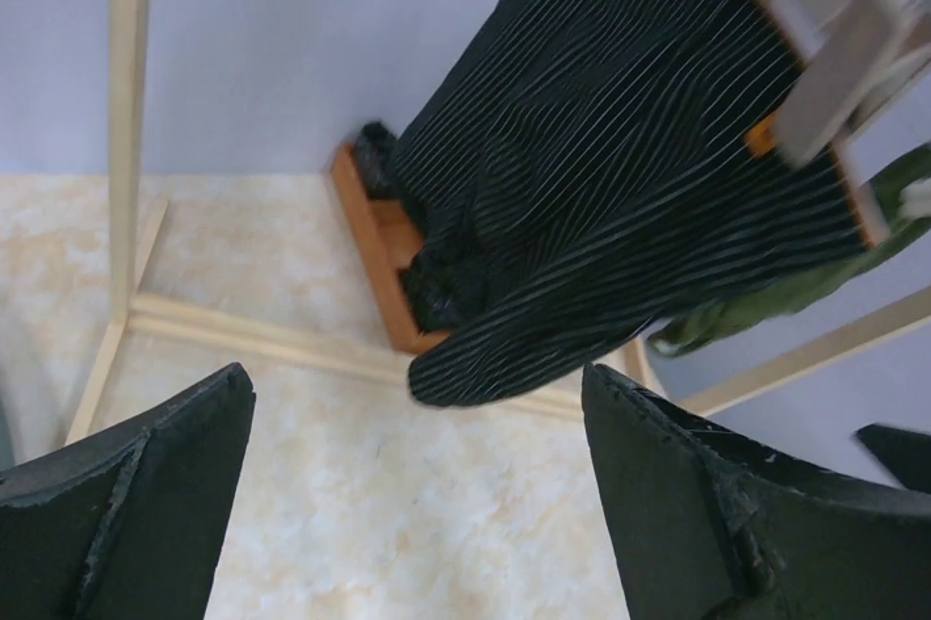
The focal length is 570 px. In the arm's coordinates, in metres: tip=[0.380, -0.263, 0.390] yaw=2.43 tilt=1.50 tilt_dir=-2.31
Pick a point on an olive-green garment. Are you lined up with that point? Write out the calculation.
Olive-green garment: at (671, 344)
Going straight down, the gripper lands at: (228, 597)
Gap right in the picture ≈ 0.229 m
Gap up in the picture ≈ 0.129 m
Picture right, in the arm's axes = (cos(yaw), sin(yaw)) = (cos(2.43), sin(2.43)) = (-0.757, 0.653)
Picture up, in the arm's axes = (-sin(yaw), cos(yaw)) = (-0.653, -0.757)
Move = gap right · picture right + gap up · picture up = 0.229 · (-0.757, 0.653) + 0.129 · (-0.653, -0.757) = (-0.258, 0.052) m
Target = tip + move = (0.380, -0.263) + (-0.258, 0.052) = (0.122, -0.211) m
Distance to move = √((-0.258)² + 0.052²) = 0.263 m
Lined up (within 0.02 m)? 0.263 ≥ 0.02, so no
